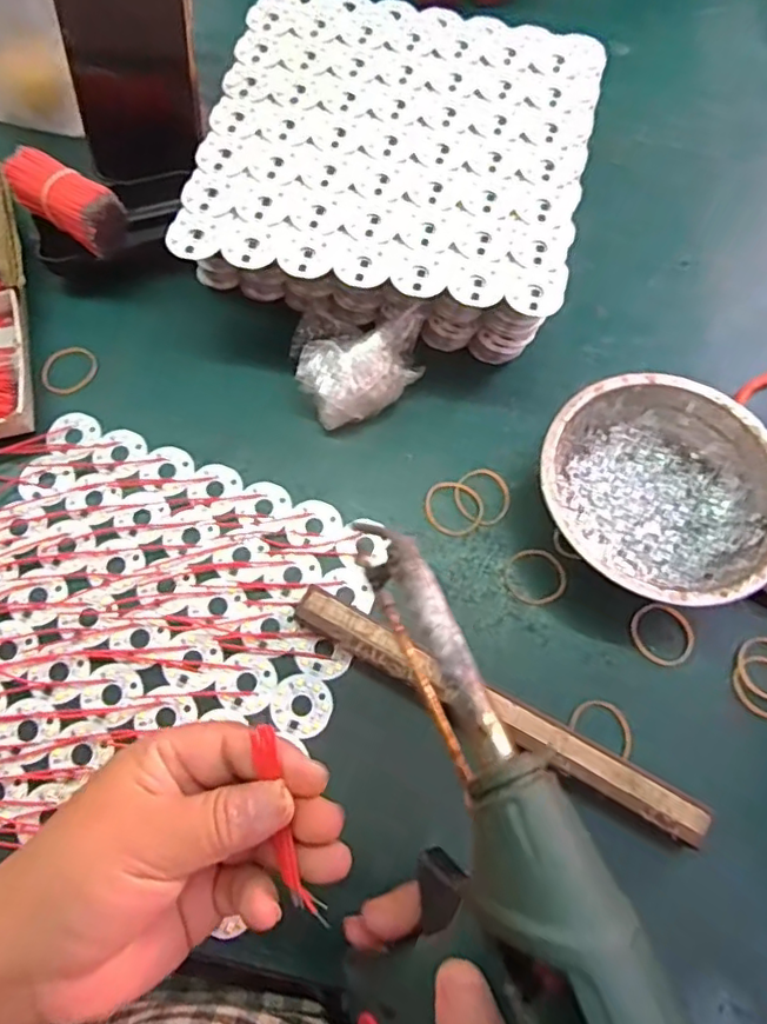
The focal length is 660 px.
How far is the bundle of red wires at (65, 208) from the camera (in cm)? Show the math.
Edge pixels: (5, 159), (126, 238)
Real size ≈ 8.7 cm
Size in the image = √((126 - 5)² + (238 - 159)²) = 145 px
Depth = focal length · real size / size in the image = 660 · 8.7 / 145 = 39.6 cm
